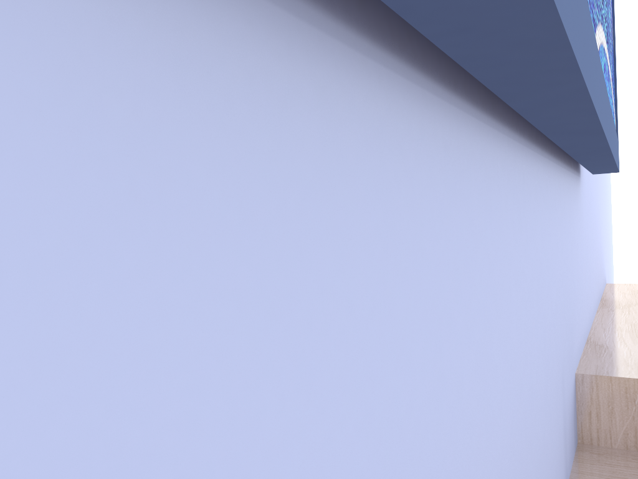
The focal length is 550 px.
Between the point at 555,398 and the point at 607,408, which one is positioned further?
the point at 607,408

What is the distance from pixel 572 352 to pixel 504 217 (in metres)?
0.56

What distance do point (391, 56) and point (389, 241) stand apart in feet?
0.28

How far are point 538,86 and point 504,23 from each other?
12 cm

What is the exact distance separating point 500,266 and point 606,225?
2040 mm

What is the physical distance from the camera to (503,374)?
44cm

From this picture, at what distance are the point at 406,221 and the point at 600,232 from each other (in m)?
1.76

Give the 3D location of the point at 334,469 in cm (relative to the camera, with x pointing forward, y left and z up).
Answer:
(19, -1, -8)

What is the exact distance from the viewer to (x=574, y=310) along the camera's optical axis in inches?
38.0

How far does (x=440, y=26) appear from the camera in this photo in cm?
21

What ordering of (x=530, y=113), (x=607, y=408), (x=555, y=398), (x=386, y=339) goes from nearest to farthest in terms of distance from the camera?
(x=386, y=339)
(x=530, y=113)
(x=555, y=398)
(x=607, y=408)

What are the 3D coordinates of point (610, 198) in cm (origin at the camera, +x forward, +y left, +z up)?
(274, -145, 21)

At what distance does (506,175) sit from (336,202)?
32 centimetres

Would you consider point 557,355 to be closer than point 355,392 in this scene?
No

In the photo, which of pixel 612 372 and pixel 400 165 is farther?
pixel 612 372

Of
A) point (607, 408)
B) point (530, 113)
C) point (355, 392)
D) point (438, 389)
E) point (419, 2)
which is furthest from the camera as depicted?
point (607, 408)

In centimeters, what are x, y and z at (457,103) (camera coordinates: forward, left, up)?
(35, -9, 9)

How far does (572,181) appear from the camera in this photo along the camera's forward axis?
3.30ft

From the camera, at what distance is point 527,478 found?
52 cm

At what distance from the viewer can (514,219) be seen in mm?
501

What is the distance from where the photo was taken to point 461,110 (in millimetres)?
353

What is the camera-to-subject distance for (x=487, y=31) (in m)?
0.22

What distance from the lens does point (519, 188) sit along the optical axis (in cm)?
53
